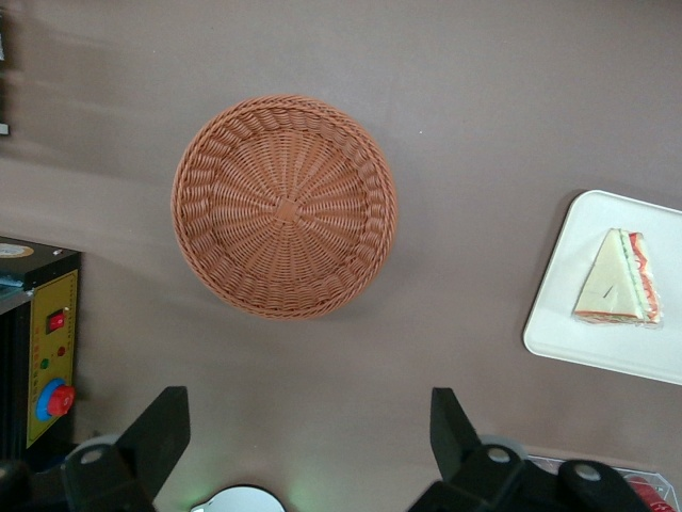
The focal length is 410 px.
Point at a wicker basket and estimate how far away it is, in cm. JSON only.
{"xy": [285, 207], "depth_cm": 57.3}
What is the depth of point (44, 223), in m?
0.58
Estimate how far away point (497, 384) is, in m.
0.67
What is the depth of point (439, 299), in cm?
63.0
